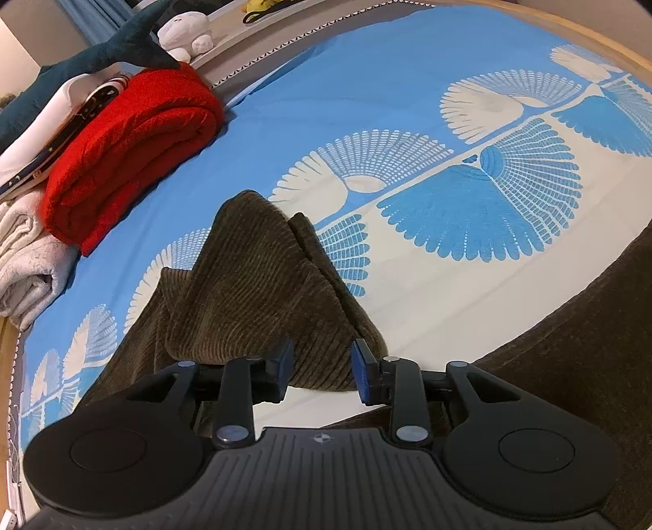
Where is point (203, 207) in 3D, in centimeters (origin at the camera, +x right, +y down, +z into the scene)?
(-22.2, -12.8, 53.6)

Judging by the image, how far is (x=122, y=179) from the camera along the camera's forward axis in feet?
2.095

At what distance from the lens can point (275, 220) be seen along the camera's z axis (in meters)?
0.305

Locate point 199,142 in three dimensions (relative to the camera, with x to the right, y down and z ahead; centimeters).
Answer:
(-30.5, -33.3, 67.1)

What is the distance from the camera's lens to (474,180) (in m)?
0.312

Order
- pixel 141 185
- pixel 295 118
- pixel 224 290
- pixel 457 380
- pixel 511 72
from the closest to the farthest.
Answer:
pixel 457 380, pixel 224 290, pixel 511 72, pixel 295 118, pixel 141 185

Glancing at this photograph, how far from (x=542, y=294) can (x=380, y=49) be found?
2.232 feet

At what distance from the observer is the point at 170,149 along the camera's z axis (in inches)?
25.70

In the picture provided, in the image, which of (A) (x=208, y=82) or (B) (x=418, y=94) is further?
(A) (x=208, y=82)

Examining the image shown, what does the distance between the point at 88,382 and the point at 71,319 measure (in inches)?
11.18

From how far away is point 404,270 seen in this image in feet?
0.983

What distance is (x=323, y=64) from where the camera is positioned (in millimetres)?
663

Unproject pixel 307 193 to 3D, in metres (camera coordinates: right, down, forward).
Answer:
(-0.020, -0.116, 0.422)

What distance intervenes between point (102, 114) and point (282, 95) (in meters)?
0.480

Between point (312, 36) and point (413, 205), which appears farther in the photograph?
point (312, 36)

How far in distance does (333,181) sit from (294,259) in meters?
0.176

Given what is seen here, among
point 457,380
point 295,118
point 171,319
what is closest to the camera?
point 457,380

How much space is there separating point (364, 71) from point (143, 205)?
630 mm

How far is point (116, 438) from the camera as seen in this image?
48mm

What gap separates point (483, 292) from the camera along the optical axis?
0.828 feet

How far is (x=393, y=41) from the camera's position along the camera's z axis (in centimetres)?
59.5

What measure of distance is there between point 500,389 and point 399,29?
3.019 ft

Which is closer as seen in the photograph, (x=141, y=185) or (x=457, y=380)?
(x=457, y=380)
